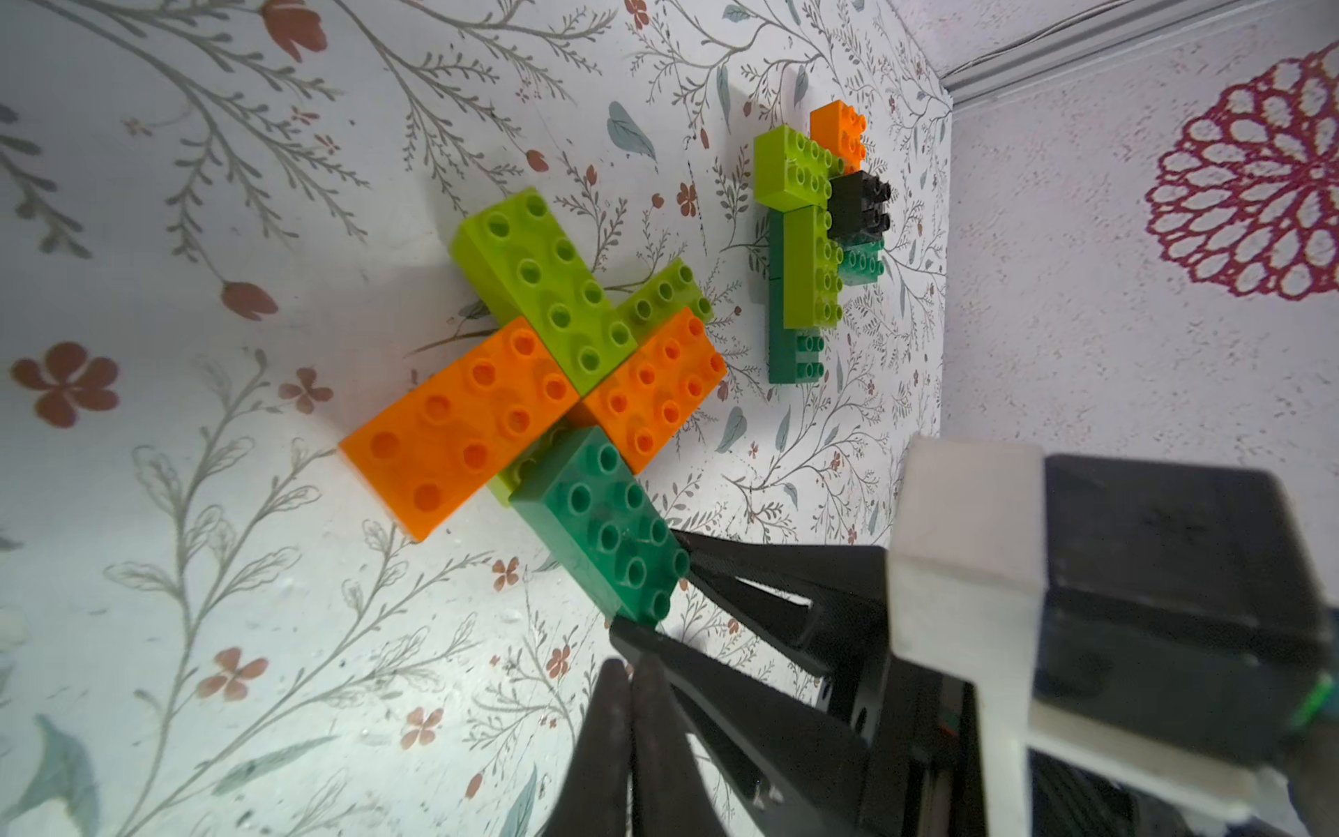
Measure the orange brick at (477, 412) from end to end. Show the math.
Physical span ≈ 6.0 cm
Opposite edges: (377, 494), (550, 354)
Span in pixels = √((550 − 377)² + (494 − 354)²) = 223 px
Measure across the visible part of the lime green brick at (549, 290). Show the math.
Physical span ≈ 3.3 cm
Opposite edges: (502, 323), (585, 266)
Span in pixels = √((585 − 502)² + (323 − 266)²) = 101 px
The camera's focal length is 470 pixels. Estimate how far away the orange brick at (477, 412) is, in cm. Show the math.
Depth = focal length × physical span ÷ span in pixels = 470 × 6.0 ÷ 223 = 12.6 cm
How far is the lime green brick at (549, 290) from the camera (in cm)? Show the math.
Depth = focal length × physical span ÷ span in pixels = 470 × 3.3 ÷ 101 = 15.4 cm
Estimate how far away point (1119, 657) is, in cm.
6.2
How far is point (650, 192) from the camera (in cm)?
22.2
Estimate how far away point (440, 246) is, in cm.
15.8
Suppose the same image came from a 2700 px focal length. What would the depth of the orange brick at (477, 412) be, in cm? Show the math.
Depth = focal length × physical span ÷ span in pixels = 2700 × 6.0 ÷ 223 = 72.6 cm
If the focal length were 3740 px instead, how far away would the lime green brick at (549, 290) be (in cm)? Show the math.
Depth = focal length × physical span ÷ span in pixels = 3740 × 3.3 ÷ 101 = 122.2 cm
